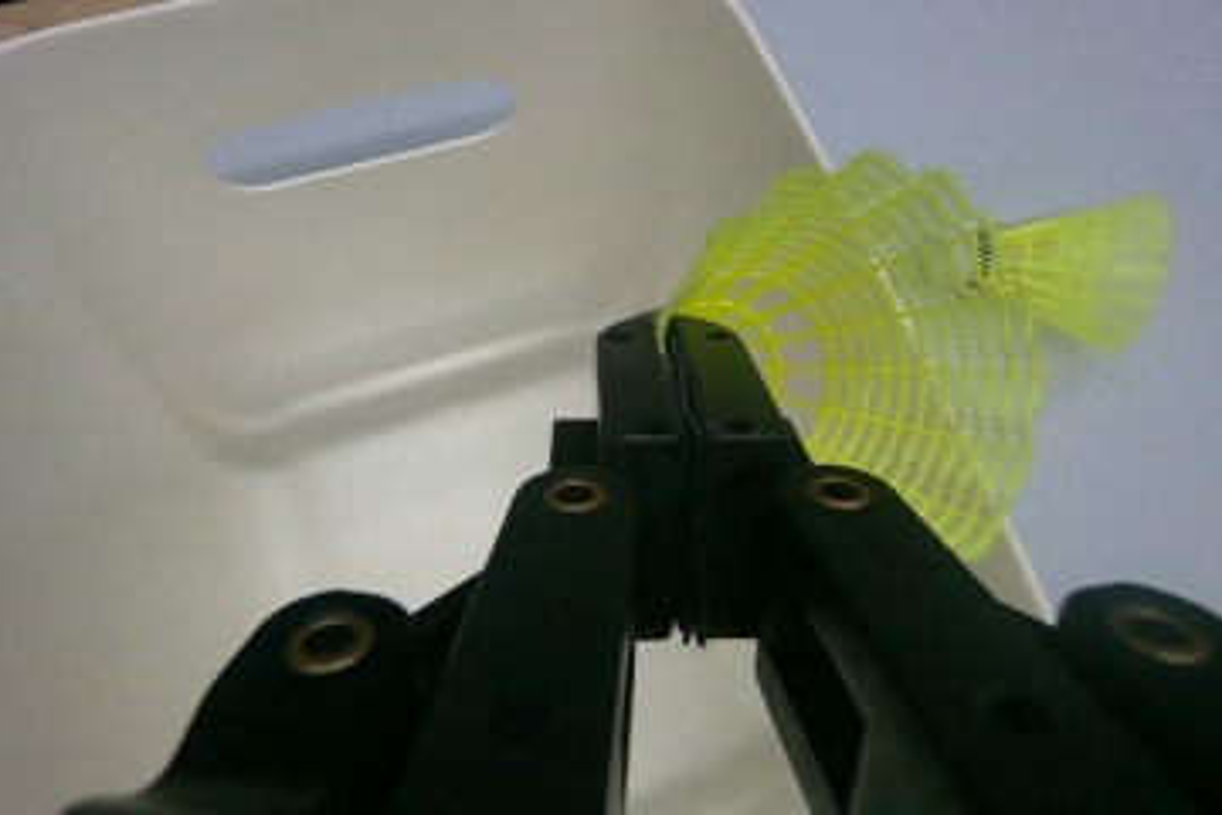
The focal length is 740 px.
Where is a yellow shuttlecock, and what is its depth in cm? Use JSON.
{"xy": [1077, 263], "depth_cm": 28.7}
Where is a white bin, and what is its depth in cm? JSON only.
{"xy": [239, 382], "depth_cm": 26.5}
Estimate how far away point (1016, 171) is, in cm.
35.0
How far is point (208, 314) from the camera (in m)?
0.236
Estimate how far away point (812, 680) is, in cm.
7.5
